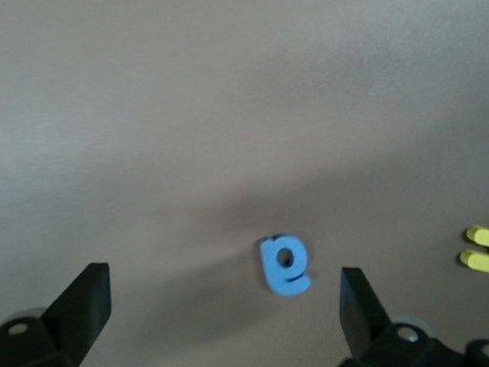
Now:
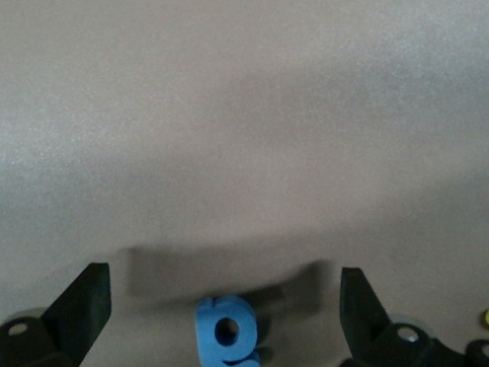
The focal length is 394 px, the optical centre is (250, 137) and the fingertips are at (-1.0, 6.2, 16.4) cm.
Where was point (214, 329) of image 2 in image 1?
[276, 257]
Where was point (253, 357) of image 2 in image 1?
[305, 274]
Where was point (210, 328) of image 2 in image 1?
[272, 257]
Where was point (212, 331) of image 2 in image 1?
[274, 258]
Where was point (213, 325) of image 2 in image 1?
[274, 254]
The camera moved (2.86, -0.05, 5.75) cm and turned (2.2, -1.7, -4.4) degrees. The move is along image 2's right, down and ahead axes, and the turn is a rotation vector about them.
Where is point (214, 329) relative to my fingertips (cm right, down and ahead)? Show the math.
In image 1: (276, 257)
Lens distortion: small
With the camera's turn undone = (276, 257) rotated by (-2.2, 1.7, 4.4) degrees = (278, 276)
Parallax in x = 278 - 214 = 64 px
Pixels from centre = 278 - 250 = 28 px
Depth = (focal length * move right - pixels from centre * move ahead) / parallax = (394 * 2.86 - 28 * 5.75) / 64 = (1126.84 - 161) / 64 = 965.84 / 64 = 15.1 cm
Right of the camera = (x - centre x) * depth / focal length = (214 - 250) * 15.1 / 394 = -1.4 cm
Down from the camera = (y - centre y) * depth / focal length = (329 - 137) * 15.1 / 394 = 7.4 cm
From the fingertips = (right, down, depth) - fingertips = (-1.4, 7.4, 15.1) - (-1.0, 6.2, 16.4) = (-0.4, 1.2, -1.3) cm
Between the fingers? maybe
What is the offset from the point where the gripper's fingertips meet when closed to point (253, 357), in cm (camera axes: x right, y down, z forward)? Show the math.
In image 1: (305, 274)
Lens distortion: small
With the camera's turn undone = (305, 274) rotated by (-2.2, 1.7, 4.4) degrees = (306, 296)
Parallax in y = 296 - 357 = -61 px
Pixels from centre = 296 - 137 = 159 px
Depth = (focal length * move down - pixels from centre * move ahead) / parallax = (394 * (-0.05) - 159 * 5.75) / (-61) = (-19.7 - 914.25) / (-61) = -933.95 / (-61) = 15.3 cm
Right of the camera = (x - centre x) * depth / focal length = (253 - 250) * 15.3 / 394 = 0.1 cm
Down from the camera = (y - centre y) * depth / focal length = (357 - 137) * 15.3 / 394 = 8.5 cm
From the fingertips = (right, down, depth) - fingertips = (0.1, 8.5, 15.3) - (-1.0, 6.2, 16.4) = (1.1, 2.3, -1.1) cm
Between the fingers? no
